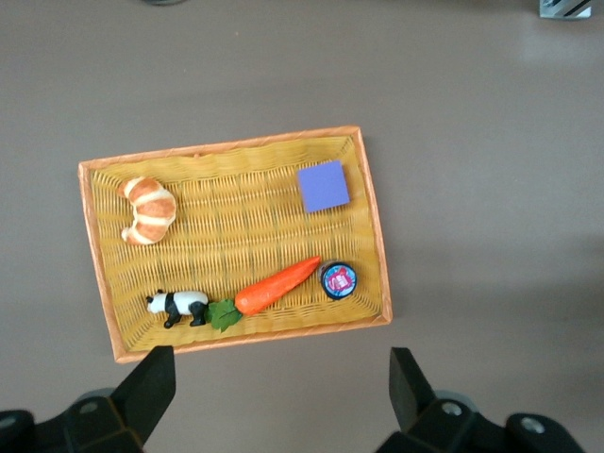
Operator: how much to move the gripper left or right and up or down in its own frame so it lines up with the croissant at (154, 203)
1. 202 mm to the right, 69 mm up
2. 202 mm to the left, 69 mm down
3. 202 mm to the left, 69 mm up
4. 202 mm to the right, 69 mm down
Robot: 3
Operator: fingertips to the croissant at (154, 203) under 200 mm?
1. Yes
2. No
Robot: 2
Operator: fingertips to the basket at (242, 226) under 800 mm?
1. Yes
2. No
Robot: 1
